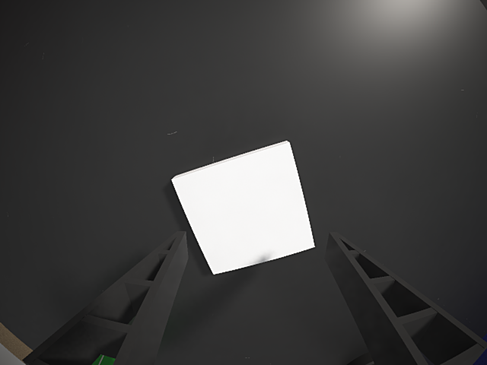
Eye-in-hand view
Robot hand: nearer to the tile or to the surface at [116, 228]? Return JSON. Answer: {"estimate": "tile"}
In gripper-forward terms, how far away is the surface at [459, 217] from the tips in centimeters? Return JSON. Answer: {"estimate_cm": 4.2}
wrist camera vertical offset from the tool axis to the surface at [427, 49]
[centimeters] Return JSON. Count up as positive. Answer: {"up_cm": 13.8}
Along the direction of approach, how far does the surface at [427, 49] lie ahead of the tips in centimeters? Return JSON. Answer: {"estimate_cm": 4.0}
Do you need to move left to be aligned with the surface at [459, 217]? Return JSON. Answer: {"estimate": false}
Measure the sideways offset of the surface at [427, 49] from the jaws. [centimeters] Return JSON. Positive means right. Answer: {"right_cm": 14.1}
